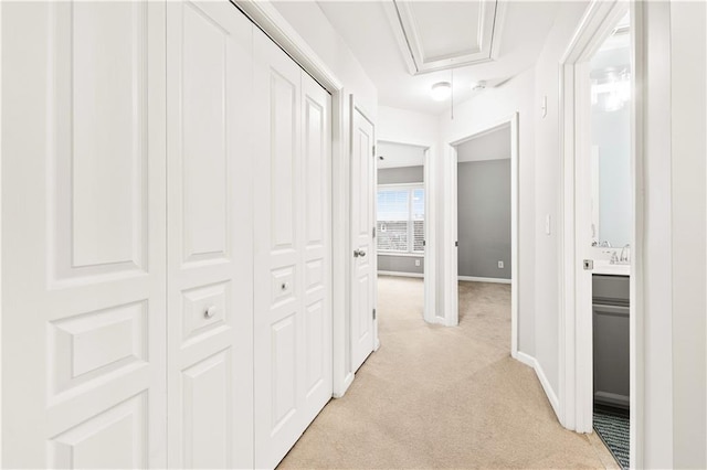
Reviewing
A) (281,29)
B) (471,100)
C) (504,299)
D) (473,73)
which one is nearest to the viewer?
(281,29)

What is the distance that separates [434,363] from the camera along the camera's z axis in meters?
2.62

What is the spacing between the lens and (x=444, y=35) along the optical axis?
7.01ft

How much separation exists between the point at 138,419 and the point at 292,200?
1.04 metres

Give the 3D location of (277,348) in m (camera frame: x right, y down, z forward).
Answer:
(-0.35, 0.53, 1.49)

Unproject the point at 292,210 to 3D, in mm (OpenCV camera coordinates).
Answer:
(-308, -125, 1609)

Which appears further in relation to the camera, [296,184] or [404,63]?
[404,63]

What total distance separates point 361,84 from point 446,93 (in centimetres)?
85

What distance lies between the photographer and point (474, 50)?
7.59 ft

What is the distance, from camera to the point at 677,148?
858 mm

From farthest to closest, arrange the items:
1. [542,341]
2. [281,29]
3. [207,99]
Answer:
[542,341]
[281,29]
[207,99]

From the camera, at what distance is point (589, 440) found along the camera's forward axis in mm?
1650

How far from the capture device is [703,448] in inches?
32.5

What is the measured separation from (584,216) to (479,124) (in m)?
1.69

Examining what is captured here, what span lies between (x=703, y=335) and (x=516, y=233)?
6.56ft

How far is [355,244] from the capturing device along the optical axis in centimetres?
226

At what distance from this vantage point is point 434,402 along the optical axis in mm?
2037

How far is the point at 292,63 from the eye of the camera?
1.61 metres

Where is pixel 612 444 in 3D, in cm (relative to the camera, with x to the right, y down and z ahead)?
(133, 107, 164)

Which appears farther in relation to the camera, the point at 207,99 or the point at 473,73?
the point at 473,73

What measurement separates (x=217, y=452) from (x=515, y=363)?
2367mm

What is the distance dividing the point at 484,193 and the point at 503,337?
12.7 feet
